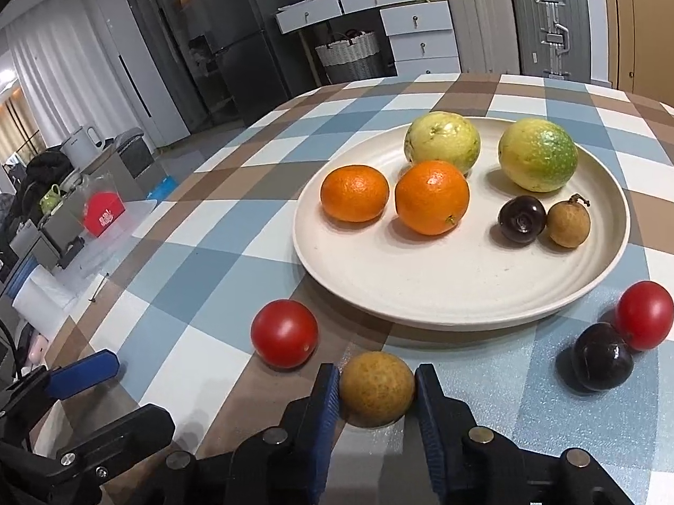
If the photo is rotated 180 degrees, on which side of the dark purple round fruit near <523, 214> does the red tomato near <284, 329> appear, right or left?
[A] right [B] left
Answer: [A] right
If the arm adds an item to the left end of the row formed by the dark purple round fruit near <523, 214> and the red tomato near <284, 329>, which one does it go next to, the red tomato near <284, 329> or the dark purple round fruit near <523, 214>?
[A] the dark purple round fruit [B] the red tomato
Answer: [B] the red tomato
